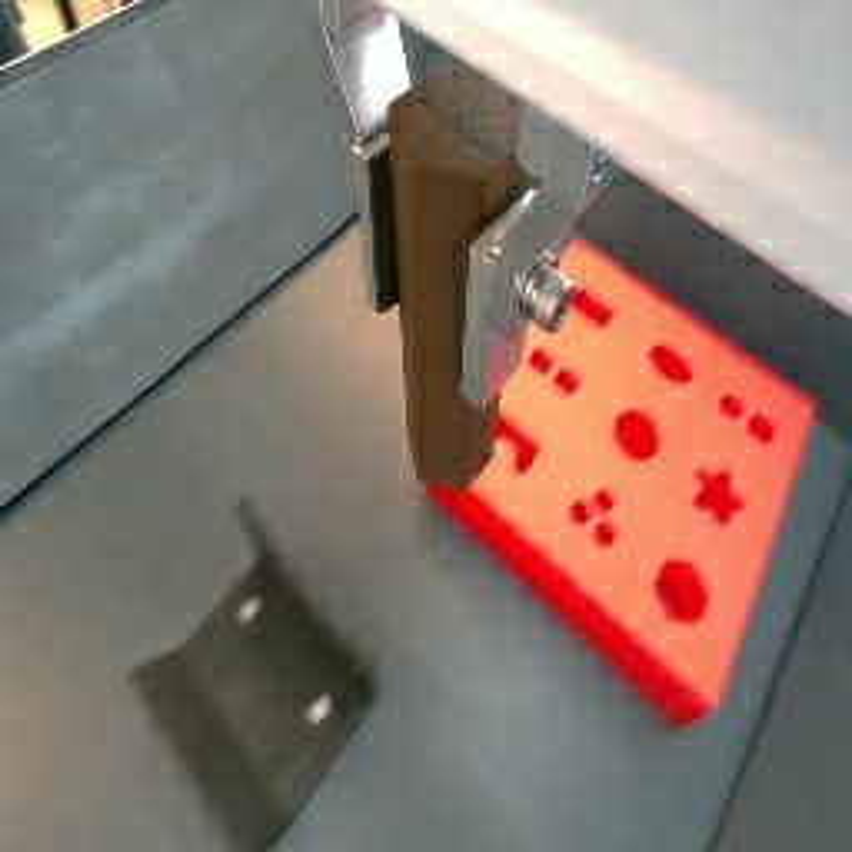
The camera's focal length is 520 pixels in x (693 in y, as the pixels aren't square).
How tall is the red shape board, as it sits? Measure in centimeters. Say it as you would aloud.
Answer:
Five centimetres.
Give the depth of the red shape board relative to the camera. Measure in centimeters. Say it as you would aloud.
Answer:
Thirty-nine centimetres.
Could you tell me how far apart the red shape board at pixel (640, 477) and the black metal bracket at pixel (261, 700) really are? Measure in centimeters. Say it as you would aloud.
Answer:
Thirty centimetres.
